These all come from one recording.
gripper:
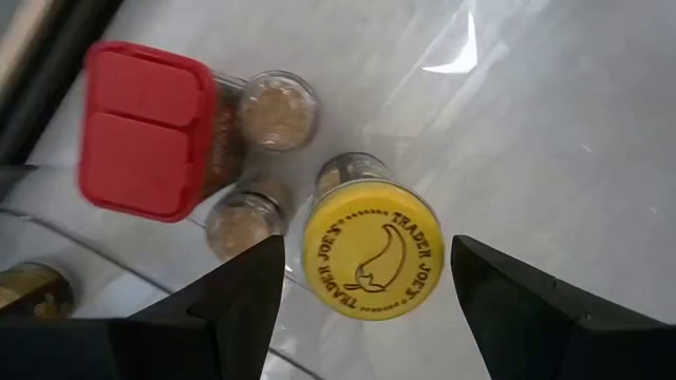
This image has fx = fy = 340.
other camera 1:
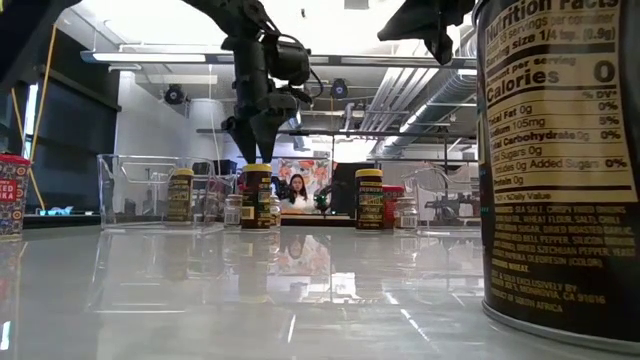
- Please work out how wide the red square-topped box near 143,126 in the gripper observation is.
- 48 mm
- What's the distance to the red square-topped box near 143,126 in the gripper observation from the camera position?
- 128 mm
